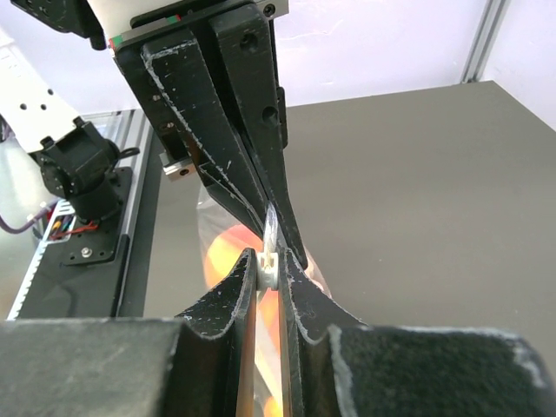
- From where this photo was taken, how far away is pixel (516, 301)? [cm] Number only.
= 39.3
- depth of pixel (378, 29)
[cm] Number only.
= 69.0
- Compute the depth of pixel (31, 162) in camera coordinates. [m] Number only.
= 0.641
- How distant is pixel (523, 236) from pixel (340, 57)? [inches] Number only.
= 19.4
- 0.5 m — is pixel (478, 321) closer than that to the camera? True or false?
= True.
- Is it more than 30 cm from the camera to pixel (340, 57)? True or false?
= True.
